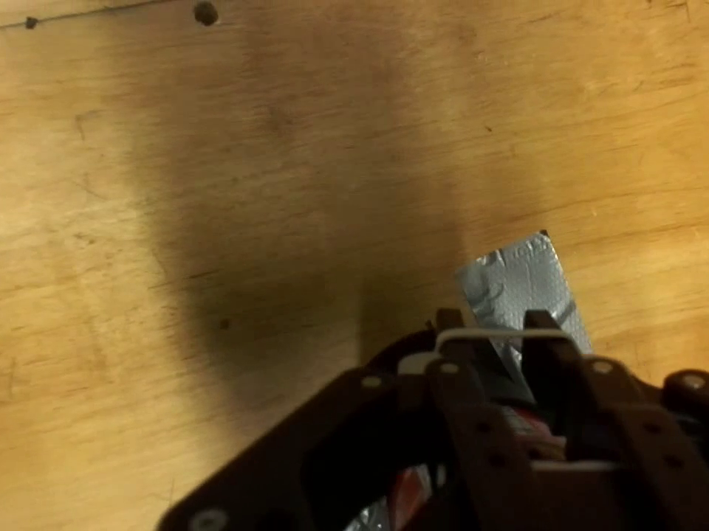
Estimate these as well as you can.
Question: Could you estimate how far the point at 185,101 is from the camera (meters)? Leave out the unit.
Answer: 0.233

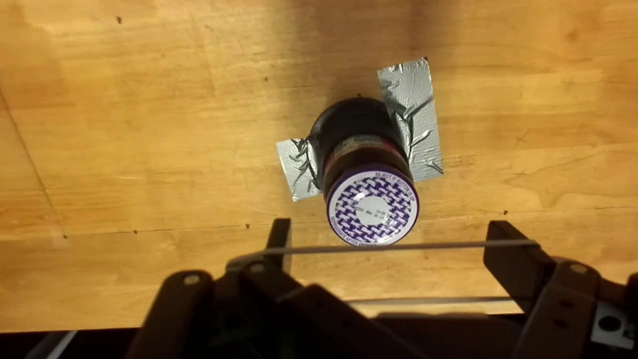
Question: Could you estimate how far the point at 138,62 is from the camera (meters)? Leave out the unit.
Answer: 0.350

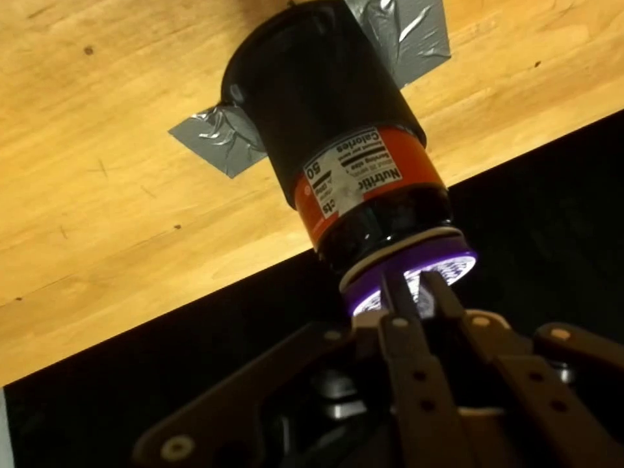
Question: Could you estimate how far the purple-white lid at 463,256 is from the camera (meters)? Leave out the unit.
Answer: 0.199

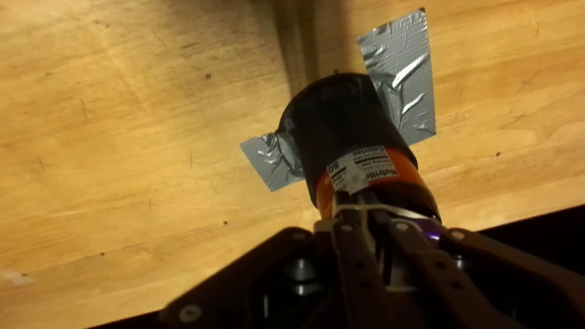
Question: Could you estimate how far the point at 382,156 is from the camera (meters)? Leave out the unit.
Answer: 0.205

